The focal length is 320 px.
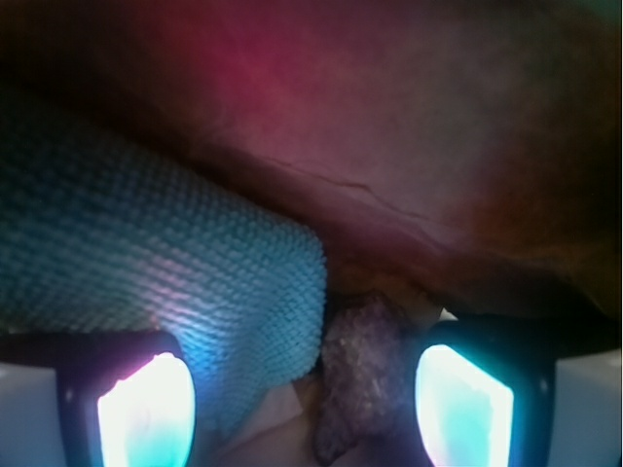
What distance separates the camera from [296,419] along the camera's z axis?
8.0cm

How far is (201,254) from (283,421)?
1.94 inches

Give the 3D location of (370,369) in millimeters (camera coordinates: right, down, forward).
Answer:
(16, 29, 69)

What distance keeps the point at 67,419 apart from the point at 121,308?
2.3 cm

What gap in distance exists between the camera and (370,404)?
0.068 m

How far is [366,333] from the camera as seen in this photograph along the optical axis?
72 mm

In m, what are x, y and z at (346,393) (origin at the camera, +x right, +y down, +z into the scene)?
(0.011, 0.036, 0.072)

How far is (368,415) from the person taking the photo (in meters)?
0.069

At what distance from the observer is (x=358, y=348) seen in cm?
7.1

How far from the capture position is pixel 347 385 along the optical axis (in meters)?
0.072

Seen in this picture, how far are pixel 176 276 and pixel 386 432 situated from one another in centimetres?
5.8

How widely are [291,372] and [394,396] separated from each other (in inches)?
0.98

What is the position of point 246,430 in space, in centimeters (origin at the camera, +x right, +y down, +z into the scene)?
(-1.2, 4.9, 7.9)

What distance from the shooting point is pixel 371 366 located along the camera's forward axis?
6.9 centimetres

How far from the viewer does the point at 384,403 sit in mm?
68

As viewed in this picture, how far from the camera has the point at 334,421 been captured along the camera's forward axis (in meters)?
0.074
